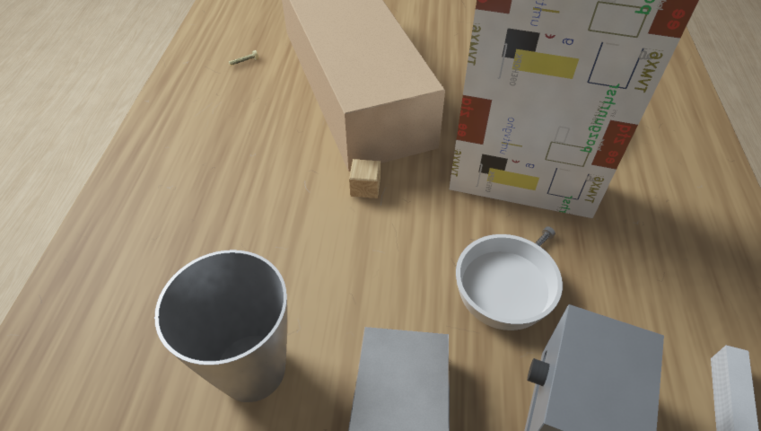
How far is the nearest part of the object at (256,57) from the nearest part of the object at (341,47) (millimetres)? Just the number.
40
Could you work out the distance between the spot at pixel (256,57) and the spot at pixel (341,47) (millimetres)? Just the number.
138
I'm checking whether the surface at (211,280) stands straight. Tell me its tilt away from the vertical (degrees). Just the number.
7
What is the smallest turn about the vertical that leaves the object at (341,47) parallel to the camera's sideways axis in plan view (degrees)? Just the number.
70
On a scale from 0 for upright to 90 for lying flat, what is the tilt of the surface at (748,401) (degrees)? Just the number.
90
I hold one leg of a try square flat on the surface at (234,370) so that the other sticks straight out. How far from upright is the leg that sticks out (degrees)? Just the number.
83
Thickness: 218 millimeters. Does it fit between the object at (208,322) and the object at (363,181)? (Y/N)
N
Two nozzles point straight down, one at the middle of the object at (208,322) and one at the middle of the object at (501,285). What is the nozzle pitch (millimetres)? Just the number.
189
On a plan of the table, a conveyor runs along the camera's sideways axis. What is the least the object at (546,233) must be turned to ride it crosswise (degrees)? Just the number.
44
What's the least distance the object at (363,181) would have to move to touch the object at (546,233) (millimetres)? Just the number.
132
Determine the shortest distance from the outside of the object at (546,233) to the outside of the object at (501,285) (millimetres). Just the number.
10
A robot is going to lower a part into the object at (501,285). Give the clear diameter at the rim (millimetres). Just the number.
69
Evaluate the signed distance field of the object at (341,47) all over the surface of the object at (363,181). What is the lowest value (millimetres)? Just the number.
7
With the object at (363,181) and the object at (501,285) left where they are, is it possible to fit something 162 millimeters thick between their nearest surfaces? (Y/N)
N
